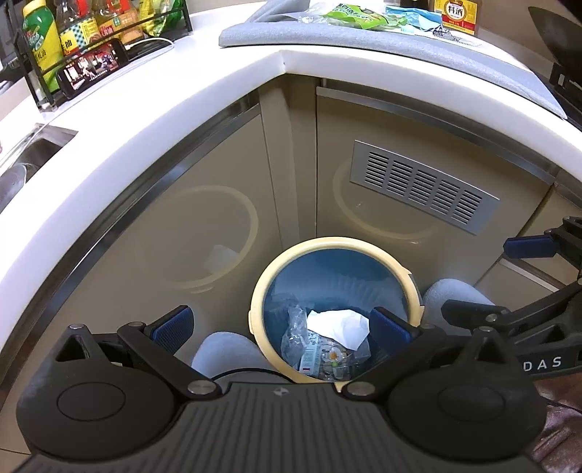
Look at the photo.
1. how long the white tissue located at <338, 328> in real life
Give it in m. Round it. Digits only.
0.14
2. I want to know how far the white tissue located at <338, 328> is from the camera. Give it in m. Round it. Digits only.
0.61
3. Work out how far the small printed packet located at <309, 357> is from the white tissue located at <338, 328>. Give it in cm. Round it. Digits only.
10
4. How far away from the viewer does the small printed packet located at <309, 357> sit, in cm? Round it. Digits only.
56
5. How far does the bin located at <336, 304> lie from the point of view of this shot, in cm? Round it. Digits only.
63
